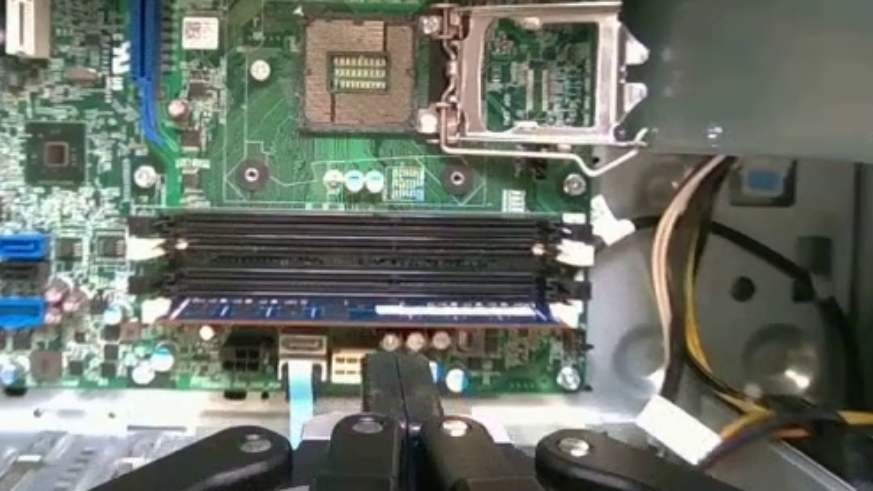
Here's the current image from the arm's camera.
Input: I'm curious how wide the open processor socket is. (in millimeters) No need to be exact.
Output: 40 mm
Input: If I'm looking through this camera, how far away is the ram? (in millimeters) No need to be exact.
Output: 244 mm
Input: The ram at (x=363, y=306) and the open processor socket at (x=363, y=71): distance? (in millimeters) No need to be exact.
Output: 84 mm
